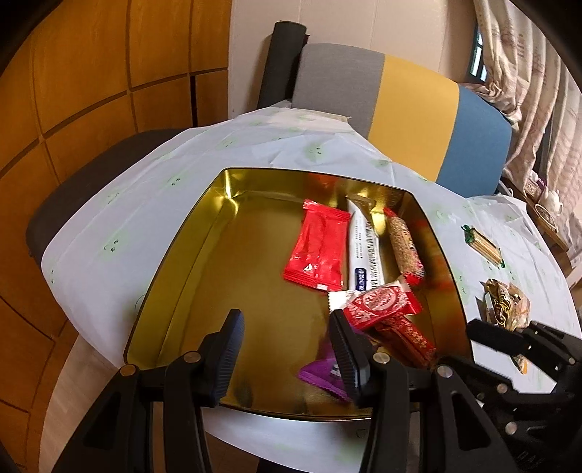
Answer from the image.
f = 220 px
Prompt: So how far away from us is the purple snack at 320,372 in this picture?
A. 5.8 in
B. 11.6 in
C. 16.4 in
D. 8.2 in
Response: A. 5.8 in

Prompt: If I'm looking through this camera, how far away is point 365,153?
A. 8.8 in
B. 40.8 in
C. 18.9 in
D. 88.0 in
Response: C. 18.9 in

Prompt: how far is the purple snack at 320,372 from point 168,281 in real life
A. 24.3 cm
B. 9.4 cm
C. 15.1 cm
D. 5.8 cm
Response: C. 15.1 cm

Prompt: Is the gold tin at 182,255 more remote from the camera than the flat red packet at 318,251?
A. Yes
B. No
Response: B. No

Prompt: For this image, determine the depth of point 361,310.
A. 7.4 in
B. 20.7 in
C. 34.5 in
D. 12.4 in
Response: A. 7.4 in

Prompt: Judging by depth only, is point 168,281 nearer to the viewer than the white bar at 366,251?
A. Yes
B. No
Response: A. Yes

